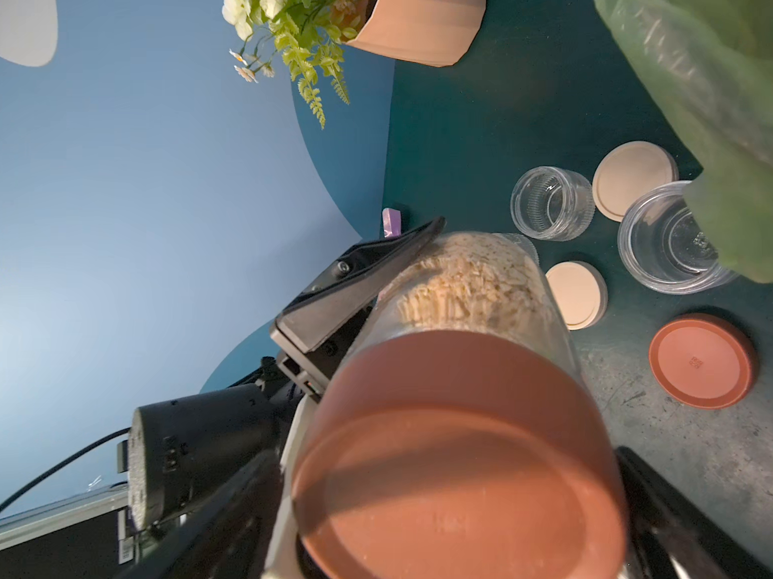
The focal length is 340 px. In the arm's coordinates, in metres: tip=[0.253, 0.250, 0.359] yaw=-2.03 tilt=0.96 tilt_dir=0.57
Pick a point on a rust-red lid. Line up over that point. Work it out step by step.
Rust-red lid: pixel (702, 356)
Where the gripper would land: (436, 471)
Gap right in the image: about -0.012 m (measured parallel to the ground, though from here the point appears right of the landing spot)
Gap up in the image: about -0.021 m (measured parallel to the ground, though from here the point appears above the landing spot)
Image right, in the arm's axes = (cos(yaw), sin(yaw)) = (cos(-2.03), sin(-2.03)) = (-0.443, -0.896)
Image up, in the arm's axes = (-sin(yaw), cos(yaw)) = (0.896, -0.443)
Move = gap right * image right + gap up * image up = -0.012 * (-0.443, -0.896) + (-0.021) * (0.896, -0.443) = (-0.014, 0.020) m
Goal = tip + move = (0.253, 0.250) + (-0.014, 0.020) = (0.239, 0.270) m
Length of the move = sqrt((-0.014)^2 + 0.020^2) = 0.024 m
Lined up to begin with (within 0.02 m)? 0.024 >= 0.02, so no
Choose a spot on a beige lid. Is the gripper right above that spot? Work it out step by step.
Beige lid: pixel (639, 167)
Where the gripper would land: (436, 471)
Gap right in the image: about -0.068 m (measured parallel to the ground, though from here the point appears right of the landing spot)
Gap up in the image: about 0.156 m
Image right, in the arm's axes = (cos(yaw), sin(yaw)) = (cos(-2.03), sin(-2.03)) = (-0.443, -0.896)
Image up, in the arm's axes = (-sin(yaw), cos(yaw)) = (0.896, -0.443)
Move = gap right * image right + gap up * image up = -0.068 * (-0.443, -0.896) + 0.156 * (0.896, -0.443) = (0.170, -0.008) m
Goal = tip + move = (0.253, 0.250) + (0.170, -0.008) = (0.423, 0.242) m
Length of the move = sqrt(0.170^2 + (-0.008)^2) = 0.170 m
Lined up (within 0.02 m)? 0.170 >= 0.02, so no
